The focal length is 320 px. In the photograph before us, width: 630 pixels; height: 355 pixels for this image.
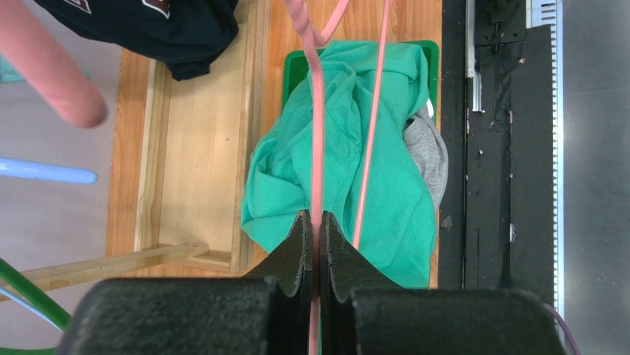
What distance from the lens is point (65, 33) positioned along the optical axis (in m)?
0.626

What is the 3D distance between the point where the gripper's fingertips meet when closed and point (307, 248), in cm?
5.0

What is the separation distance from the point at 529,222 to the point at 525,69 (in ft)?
0.755

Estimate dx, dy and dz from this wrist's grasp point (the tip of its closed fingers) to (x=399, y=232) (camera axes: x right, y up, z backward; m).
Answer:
(0.090, -0.038, -0.205)

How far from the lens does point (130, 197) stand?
70.3 centimetres

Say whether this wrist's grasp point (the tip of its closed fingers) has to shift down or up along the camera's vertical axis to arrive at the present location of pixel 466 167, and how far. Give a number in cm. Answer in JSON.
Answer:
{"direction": "up", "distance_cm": 4.0}

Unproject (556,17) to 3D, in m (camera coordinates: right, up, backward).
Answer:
(0.356, 0.245, -0.473)

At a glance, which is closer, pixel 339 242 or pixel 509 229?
pixel 339 242

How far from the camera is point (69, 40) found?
2.082 feet

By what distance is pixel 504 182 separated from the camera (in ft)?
1.576

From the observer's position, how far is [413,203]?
353 mm

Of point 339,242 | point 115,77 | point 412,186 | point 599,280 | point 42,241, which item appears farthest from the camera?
point 115,77

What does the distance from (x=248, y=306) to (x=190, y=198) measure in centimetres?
66.6

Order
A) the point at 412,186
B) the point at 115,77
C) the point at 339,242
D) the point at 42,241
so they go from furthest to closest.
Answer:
the point at 115,77 > the point at 42,241 > the point at 412,186 > the point at 339,242

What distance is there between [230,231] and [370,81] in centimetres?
39.0

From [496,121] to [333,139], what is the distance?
0.966 feet

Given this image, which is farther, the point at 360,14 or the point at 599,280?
the point at 360,14

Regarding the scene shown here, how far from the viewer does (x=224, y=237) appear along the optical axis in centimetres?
61.6

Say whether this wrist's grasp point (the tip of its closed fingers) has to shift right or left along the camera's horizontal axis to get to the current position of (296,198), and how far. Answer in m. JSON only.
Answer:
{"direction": "left", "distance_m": 0.030}

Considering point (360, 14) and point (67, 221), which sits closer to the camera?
point (360, 14)

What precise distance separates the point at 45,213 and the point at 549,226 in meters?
0.865

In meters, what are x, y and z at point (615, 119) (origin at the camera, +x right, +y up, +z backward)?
(0.413, 0.086, -0.442)

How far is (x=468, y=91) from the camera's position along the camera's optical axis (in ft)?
1.662

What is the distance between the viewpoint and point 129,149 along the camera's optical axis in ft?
2.342

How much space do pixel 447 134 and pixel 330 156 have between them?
0.267 m

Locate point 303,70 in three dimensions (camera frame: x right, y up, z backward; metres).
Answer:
(-0.027, 0.194, -0.561)

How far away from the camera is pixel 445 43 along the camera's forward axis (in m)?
0.531
